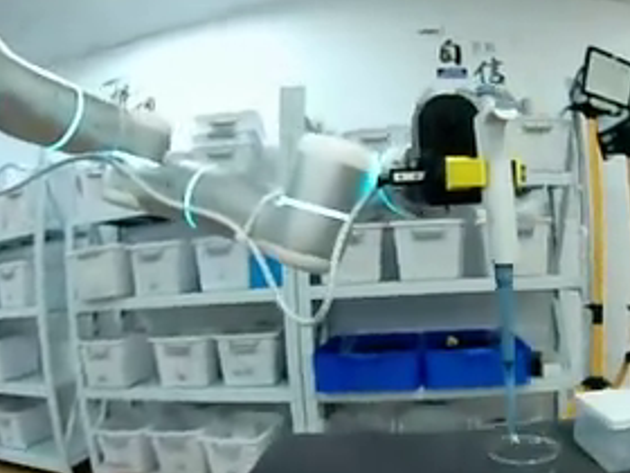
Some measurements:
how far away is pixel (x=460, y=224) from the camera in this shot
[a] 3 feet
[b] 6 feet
[b]

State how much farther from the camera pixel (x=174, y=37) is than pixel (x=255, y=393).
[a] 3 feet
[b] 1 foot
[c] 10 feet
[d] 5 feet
[a]

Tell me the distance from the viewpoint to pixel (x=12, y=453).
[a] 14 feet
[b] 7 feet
[b]

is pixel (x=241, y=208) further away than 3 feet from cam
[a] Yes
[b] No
[b]

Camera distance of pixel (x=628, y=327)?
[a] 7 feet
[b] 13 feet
[a]

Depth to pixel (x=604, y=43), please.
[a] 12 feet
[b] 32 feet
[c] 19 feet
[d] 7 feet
[d]

